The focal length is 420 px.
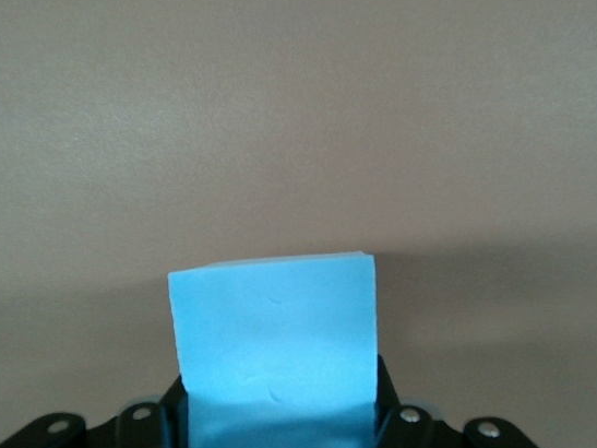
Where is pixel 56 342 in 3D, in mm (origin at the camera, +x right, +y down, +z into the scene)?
(-118, 58, 211)

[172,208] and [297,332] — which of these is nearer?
[297,332]

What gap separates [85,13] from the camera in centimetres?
20.0

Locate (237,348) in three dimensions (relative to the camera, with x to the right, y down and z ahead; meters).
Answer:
(-0.017, 0.035, 0.121)

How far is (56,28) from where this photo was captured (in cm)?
20.1

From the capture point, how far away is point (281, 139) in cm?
19.9

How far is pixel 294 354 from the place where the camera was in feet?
0.392

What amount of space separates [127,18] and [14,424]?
8.06 inches

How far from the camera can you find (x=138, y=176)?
0.668ft

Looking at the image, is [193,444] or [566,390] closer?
[193,444]

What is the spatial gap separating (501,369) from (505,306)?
32mm

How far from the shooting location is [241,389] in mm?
121

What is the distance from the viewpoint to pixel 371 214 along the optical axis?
19.9 cm

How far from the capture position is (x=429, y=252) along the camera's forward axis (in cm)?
19.9

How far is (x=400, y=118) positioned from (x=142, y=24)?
0.420ft

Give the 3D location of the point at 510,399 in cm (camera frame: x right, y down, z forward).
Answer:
(10.4, 8.6, 20.2)

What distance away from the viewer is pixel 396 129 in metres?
0.196

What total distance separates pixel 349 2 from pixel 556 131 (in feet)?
0.376

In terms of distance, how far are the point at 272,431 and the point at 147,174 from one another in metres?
0.133

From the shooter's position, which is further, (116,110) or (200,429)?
(116,110)

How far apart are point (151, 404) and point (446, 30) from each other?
0.193 metres
